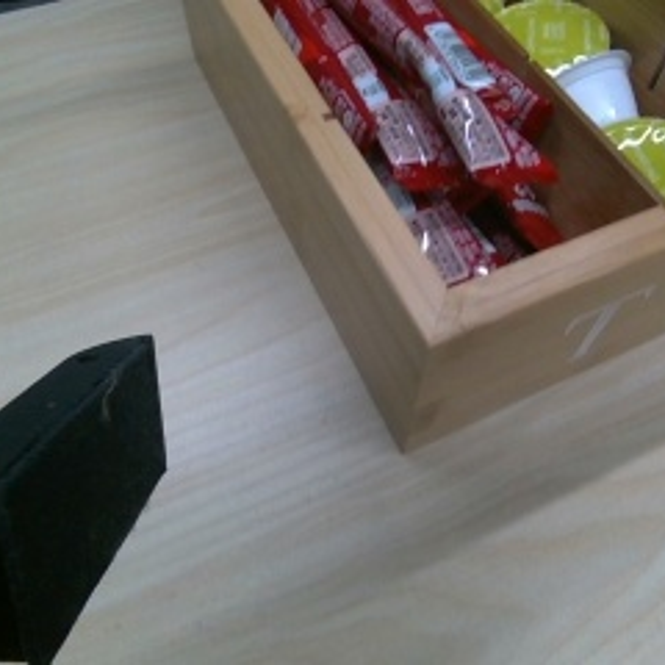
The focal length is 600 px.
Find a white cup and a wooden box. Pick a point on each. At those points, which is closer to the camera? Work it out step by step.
White cup: at (597, 81), depth ≈ 21.9 cm
Wooden box: at (458, 347), depth ≈ 14.6 cm
Depths: 14.6 < 21.9
Closer: wooden box
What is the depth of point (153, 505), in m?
0.191
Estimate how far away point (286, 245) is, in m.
0.245
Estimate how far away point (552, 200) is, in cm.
20.5
